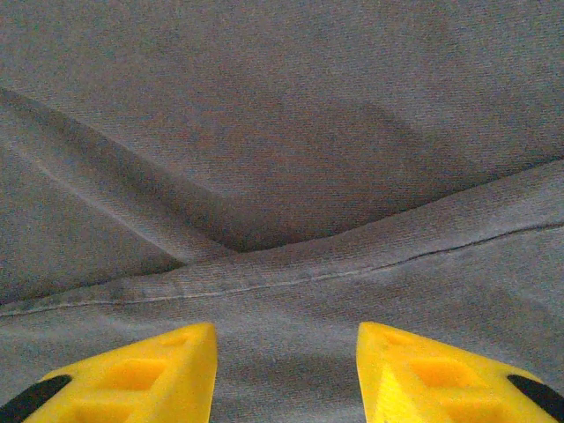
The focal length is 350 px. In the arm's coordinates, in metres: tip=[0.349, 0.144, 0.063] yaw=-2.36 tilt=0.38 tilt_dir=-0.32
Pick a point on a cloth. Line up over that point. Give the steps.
Cloth: pixel (288, 172)
Spot straight below the gripper: (307, 282)
Error right in the image: about -0.007 m
Error up in the image: about 0.044 m
Image right, in the arm's axes = (cos(yaw), sin(yaw)) = (cos(-2.36), sin(-2.36)) = (-0.710, -0.704)
Image up, in the arm's axes = (-sin(yaw), cos(yaw)) = (0.704, -0.710)
Move = error right * image right + error up * image up = -0.007 * (-0.710, -0.704) + 0.044 * (0.704, -0.710) = (0.036, -0.026) m
Target = tip + move = (0.349, 0.144) + (0.036, -0.026) = (0.385, 0.118) m
Distance to move = sqrt(0.036^2 + (-0.026)^2) = 0.044 m
Lined up to begin with (within 0.02 m)? 0.044 >= 0.02, so no
